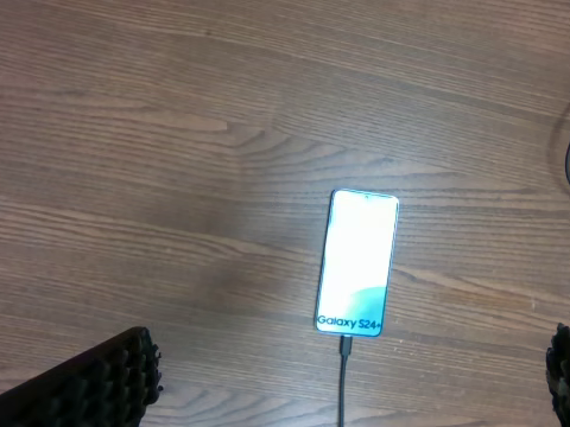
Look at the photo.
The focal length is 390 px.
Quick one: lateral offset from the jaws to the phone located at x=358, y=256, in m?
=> Around 0.018 meters to the right.
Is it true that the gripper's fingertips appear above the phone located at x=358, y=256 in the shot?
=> No.
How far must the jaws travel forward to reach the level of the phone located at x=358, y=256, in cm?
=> Around 29.1 centimeters forward.
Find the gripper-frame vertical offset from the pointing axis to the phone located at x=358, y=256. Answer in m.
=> The gripper should go 0.157 meters down.
